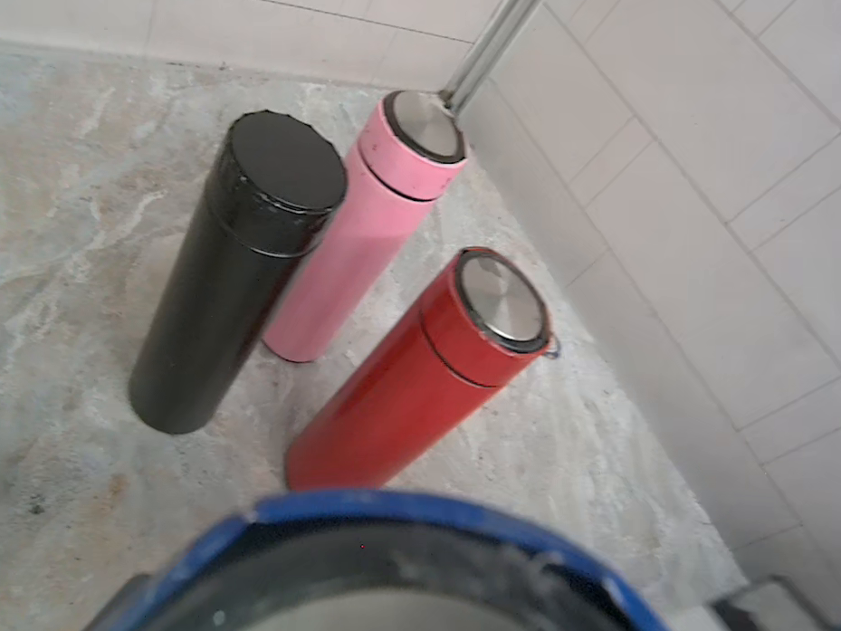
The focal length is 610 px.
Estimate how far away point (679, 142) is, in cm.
67.9
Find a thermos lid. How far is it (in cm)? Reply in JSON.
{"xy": [280, 182], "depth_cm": 27.3}
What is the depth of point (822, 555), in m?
0.600
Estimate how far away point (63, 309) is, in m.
0.427
